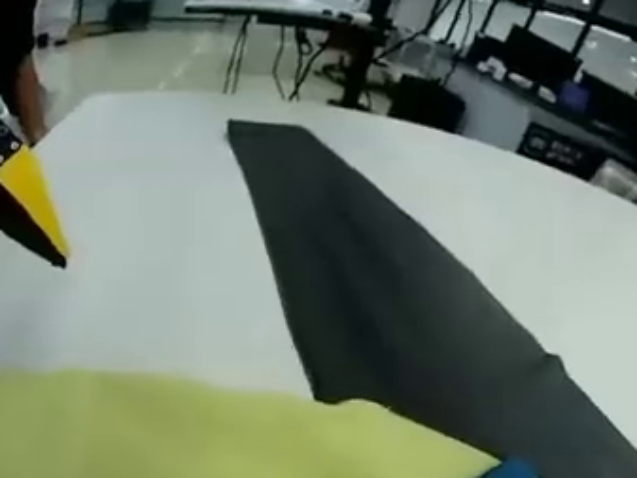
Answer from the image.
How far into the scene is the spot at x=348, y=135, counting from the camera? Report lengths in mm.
435 millimetres
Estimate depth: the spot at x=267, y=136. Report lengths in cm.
37.6 centimetres
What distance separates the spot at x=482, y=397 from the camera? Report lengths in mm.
168 millimetres
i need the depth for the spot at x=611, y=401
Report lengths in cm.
18.2 centimetres
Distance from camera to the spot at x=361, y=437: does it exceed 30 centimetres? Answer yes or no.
no
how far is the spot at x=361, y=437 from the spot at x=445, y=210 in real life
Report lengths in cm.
23.7 centimetres
